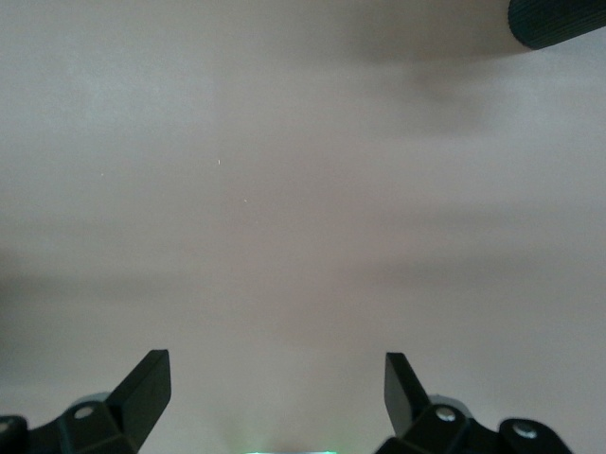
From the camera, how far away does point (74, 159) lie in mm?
531

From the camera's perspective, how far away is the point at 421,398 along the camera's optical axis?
0.115 meters

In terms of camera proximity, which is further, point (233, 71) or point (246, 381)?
point (246, 381)

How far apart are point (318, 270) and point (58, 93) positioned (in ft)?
1.485

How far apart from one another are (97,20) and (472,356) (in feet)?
2.500

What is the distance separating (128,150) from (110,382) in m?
0.397

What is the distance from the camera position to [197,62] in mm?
502

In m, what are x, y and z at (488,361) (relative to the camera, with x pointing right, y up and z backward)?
(0.312, -0.228, -0.620)

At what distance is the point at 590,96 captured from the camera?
0.518 meters

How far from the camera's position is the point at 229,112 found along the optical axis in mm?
518

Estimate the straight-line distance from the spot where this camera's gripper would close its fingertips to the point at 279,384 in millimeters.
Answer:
509

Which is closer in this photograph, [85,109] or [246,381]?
[85,109]

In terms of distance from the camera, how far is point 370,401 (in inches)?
25.10

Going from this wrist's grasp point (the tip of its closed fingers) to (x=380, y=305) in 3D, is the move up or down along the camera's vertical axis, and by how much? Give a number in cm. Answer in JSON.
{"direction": "down", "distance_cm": 6.4}

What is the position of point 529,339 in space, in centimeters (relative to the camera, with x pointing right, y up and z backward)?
(37.7, -18.6, -61.0)

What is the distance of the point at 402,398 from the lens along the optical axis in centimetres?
12.0

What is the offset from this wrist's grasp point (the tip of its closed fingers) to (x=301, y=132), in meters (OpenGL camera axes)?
(0.005, 0.197, -0.362)

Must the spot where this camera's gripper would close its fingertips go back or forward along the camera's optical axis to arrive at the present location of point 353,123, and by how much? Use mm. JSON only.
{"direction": "forward", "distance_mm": 360}

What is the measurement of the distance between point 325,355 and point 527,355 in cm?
34.5

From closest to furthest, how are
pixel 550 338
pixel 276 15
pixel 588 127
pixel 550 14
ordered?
pixel 550 14 → pixel 276 15 → pixel 588 127 → pixel 550 338

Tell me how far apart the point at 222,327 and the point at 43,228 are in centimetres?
31.6

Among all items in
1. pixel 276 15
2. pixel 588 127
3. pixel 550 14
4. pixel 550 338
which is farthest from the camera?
pixel 550 338

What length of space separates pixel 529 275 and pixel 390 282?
22.4 cm

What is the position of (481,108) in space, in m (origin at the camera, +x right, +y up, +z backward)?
(0.252, 0.172, -0.521)

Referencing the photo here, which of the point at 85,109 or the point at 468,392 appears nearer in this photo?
the point at 85,109

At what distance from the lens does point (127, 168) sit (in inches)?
21.09

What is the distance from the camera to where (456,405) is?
2.102 feet
